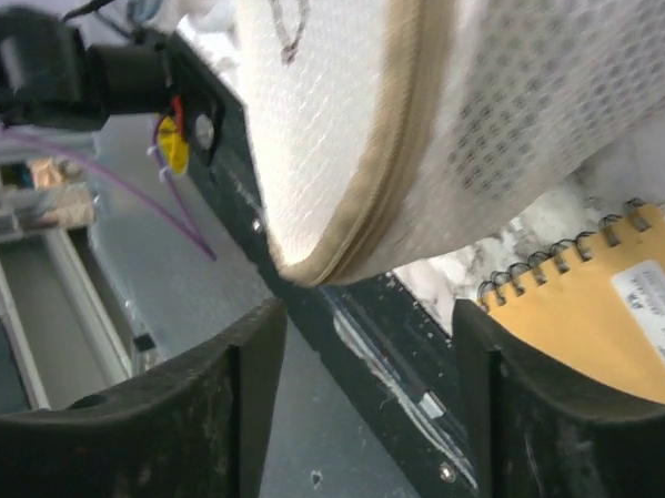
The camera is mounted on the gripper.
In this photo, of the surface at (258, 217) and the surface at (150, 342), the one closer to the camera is the surface at (258, 217).
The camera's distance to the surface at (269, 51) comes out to 161 millimetres.
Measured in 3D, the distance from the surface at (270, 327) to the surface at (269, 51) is 92 millimetres.
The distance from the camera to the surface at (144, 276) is 742 millimetres.
